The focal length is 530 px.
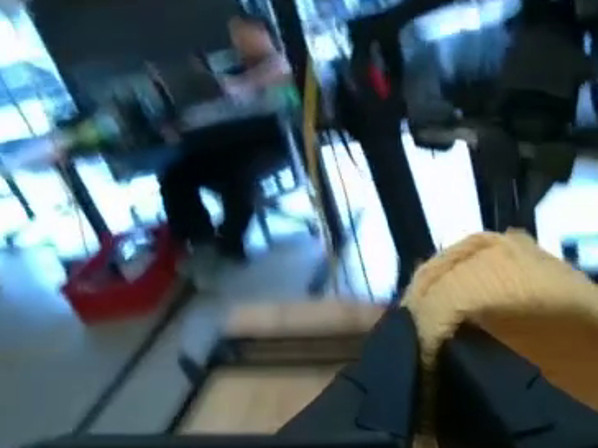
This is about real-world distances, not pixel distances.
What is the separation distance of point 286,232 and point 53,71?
1519 mm

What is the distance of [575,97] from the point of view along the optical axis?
0.36 meters

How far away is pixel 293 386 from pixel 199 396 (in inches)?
6.18

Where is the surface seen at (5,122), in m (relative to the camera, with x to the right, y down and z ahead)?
(-1.659, -0.579, 3.275)

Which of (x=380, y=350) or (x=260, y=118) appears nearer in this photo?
(x=380, y=350)

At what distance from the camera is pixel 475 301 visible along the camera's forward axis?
9.6cm

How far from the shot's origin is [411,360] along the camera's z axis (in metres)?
0.08

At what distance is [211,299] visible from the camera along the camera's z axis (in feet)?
8.71

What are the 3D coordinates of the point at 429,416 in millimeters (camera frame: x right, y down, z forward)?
(23, 33, 88)

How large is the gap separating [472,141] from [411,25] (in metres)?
0.16

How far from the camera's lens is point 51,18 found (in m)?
2.91

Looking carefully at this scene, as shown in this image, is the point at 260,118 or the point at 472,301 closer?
the point at 472,301

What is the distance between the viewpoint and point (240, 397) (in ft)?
2.69

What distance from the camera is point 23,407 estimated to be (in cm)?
237.2

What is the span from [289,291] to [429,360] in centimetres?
243.8

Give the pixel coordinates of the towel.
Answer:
(557, 337)

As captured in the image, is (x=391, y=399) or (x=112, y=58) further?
(x=112, y=58)

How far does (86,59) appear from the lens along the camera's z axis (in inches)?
116.92
